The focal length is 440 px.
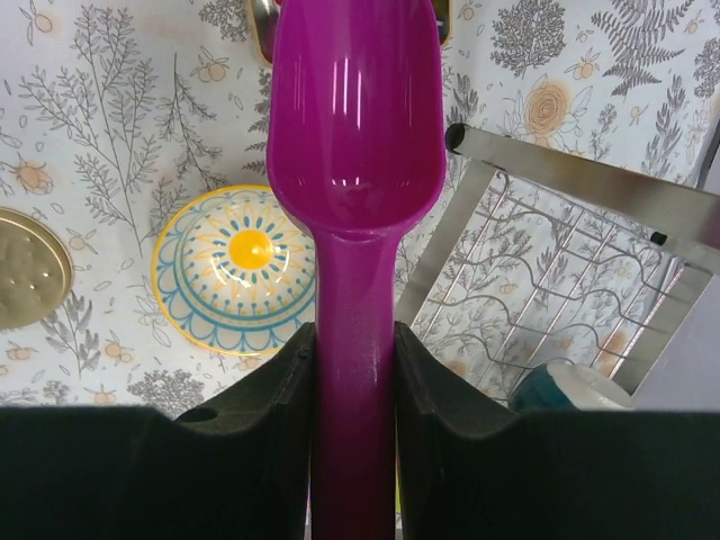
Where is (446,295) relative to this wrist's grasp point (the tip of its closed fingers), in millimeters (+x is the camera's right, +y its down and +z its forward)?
(79, -1, 252)

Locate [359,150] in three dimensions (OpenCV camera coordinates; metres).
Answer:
(0.000, -0.042, 0.149)

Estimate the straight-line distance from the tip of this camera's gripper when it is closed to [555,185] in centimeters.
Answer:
15.1

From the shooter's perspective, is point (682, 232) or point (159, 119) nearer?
point (682, 232)

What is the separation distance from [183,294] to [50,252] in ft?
0.297

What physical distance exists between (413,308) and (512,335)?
7.18 inches

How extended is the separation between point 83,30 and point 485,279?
347mm

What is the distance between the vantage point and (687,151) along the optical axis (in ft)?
1.335

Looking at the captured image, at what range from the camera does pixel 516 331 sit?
445mm

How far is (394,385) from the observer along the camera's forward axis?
4.58 inches

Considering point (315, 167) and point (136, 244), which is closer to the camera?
point (315, 167)

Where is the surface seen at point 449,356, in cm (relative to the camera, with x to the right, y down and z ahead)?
(8.8, 8.0, 43.5)

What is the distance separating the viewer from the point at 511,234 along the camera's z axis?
39.3cm

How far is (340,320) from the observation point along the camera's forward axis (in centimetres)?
12.1

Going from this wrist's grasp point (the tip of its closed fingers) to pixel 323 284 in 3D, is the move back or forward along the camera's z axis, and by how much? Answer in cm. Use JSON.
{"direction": "back", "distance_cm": 2.4}

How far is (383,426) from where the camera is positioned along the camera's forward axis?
11.7cm

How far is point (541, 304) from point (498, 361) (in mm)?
73

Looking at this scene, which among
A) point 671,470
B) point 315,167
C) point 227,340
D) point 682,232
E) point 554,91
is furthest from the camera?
point 554,91

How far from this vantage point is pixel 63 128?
0.884 feet

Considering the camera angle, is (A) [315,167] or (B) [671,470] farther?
(A) [315,167]

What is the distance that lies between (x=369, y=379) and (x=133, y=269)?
0.857 feet

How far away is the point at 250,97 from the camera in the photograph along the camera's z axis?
29.0 cm

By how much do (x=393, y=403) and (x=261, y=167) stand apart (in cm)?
23.2

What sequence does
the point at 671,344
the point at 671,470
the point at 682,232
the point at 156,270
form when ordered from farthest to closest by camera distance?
the point at 671,344
the point at 156,270
the point at 682,232
the point at 671,470

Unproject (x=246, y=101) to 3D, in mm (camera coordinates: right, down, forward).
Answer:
(-75, -115, 291)

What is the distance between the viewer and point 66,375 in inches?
13.27

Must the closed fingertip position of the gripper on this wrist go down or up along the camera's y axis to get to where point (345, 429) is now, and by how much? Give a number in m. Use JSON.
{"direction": "down", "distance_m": 0.021}
